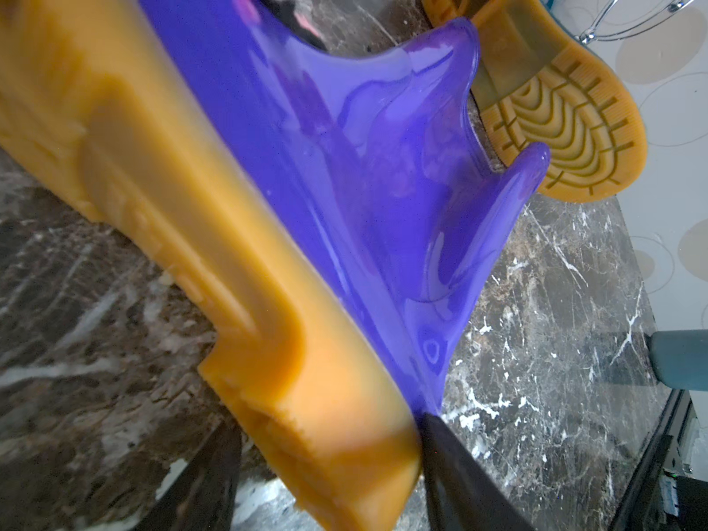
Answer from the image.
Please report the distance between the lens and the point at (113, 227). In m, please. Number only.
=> 0.094
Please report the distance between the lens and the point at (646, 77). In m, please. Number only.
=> 0.578
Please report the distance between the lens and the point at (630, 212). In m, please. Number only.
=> 0.607
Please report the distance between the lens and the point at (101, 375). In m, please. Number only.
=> 0.085
